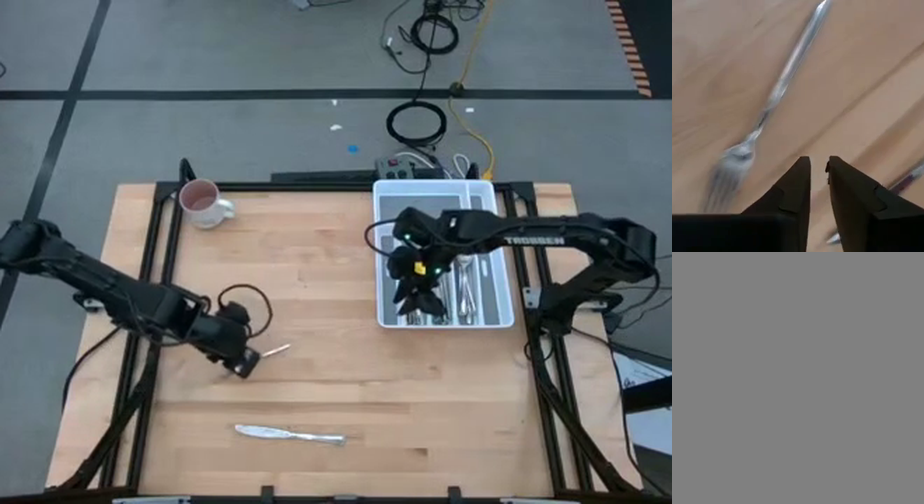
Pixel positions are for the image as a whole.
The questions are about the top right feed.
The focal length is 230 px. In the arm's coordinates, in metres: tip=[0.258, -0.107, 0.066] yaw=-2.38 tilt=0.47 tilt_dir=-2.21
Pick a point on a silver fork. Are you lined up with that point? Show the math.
Silver fork: at (761, 121)
Where the gripper would land: (771, 131)
Offset right in the picture ≈ -0.007 m
Offset up in the picture ≈ 0.009 m
Picture right, in the arm's axes = (cos(yaw), sin(yaw)) = (cos(-2.38), sin(-2.38)) = (-0.724, -0.690)
Picture up, in the arm's axes = (-sin(yaw), cos(yaw)) = (0.690, -0.724)
Move = offset right · picture right + offset up · picture up = -0.007 · (-0.724, -0.690) + 0.009 · (0.690, -0.724) = (0.011, -0.002) m
Goal = tip + move = (0.258, -0.107) + (0.011, -0.002) = (0.269, -0.109) m
Distance to move = √(0.011² + (-0.002)²) = 0.011 m
Lined up (within 0.02 m)? 0.011 < 0.02, so yes
